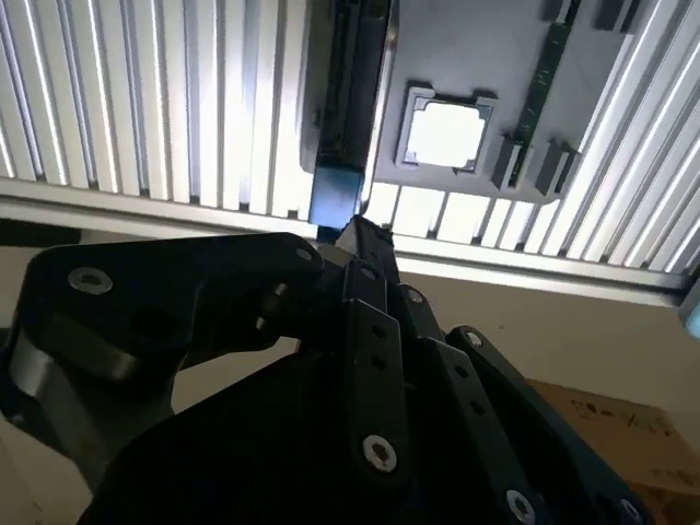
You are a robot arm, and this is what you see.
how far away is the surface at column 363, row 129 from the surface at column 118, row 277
~4.5 inches
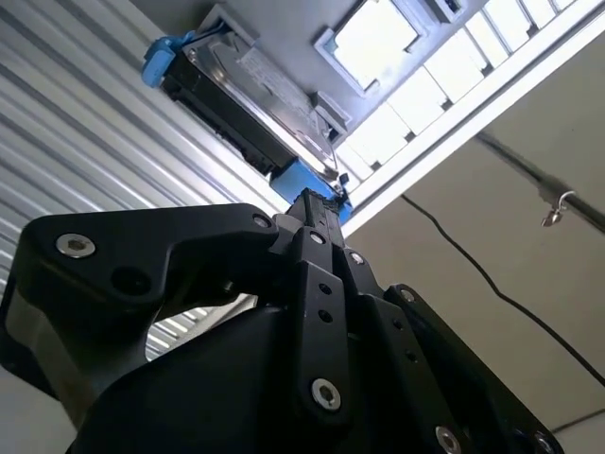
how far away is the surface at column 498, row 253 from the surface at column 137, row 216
~31.5 inches
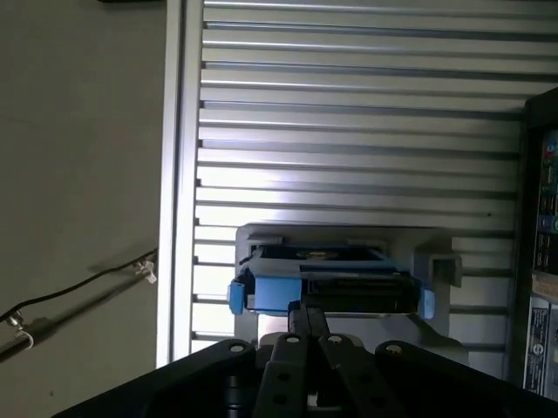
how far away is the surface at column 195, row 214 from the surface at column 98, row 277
~39.8 inches
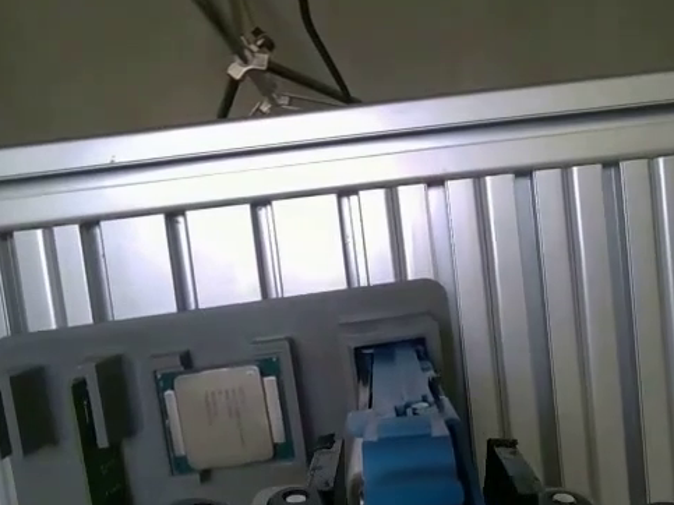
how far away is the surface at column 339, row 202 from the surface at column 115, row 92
~39.7 inches
